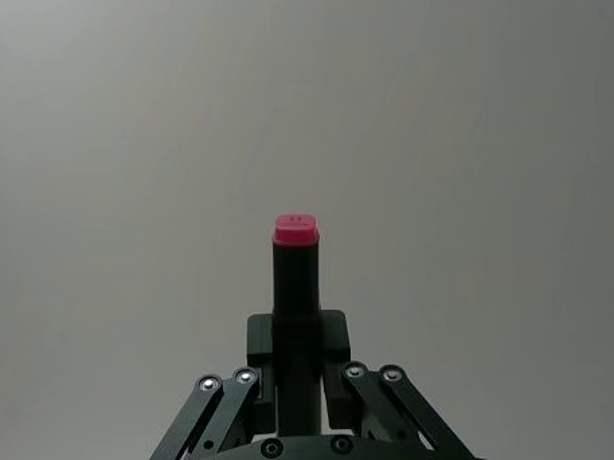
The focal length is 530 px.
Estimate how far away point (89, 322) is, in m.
0.583
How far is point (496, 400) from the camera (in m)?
0.363
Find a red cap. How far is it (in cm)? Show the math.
Position in the image: (294, 230)
Edge pixels: (274, 230), (317, 230)
Size in the image = 317 - 274 = 43 px
Physical size ≈ 1.3 cm
Distance = focal length * physical size / size in the image = 530 * 1.3 / 43 = 16.0 cm
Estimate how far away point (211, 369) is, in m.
0.503
